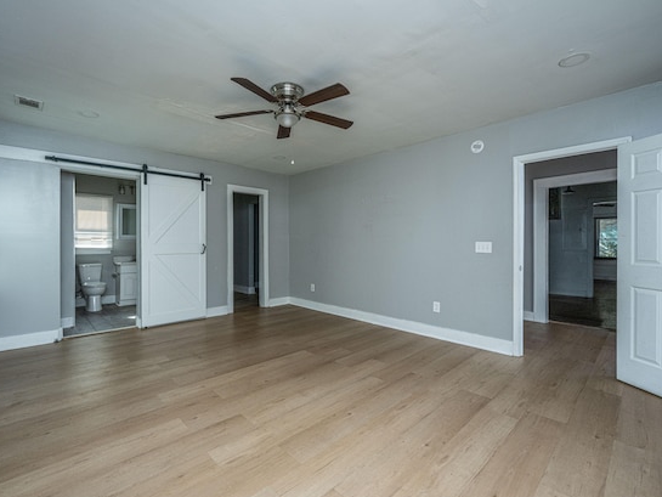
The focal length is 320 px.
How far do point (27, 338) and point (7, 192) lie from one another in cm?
169

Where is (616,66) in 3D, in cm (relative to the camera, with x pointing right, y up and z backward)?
(216, 139, -258)

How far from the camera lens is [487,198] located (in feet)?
12.6

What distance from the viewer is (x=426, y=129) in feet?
12.7

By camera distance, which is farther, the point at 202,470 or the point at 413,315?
the point at 413,315

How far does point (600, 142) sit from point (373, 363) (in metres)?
2.98

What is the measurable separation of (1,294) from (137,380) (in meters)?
2.19

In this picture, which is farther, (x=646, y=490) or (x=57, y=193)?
(x=57, y=193)

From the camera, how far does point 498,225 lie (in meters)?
3.75

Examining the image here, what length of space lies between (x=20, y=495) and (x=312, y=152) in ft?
14.3

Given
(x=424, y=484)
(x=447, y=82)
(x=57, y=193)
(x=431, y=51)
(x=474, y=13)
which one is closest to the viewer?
(x=424, y=484)

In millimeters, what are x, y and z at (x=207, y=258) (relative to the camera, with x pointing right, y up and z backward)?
(-2032, -160, -5160)

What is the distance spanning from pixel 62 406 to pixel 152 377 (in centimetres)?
66

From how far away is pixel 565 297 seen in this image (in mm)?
7375

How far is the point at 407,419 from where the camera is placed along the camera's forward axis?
2257 mm

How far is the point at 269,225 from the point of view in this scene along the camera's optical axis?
19.9ft

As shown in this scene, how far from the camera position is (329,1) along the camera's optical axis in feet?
6.00

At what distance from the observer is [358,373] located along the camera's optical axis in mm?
3042

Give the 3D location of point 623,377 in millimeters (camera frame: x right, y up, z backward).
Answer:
(2509, -1110, -2913)

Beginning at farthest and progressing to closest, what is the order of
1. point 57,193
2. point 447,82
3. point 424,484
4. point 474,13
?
point 57,193
point 447,82
point 474,13
point 424,484

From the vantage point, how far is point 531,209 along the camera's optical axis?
512cm

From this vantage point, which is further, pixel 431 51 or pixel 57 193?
pixel 57 193

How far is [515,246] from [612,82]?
162 cm
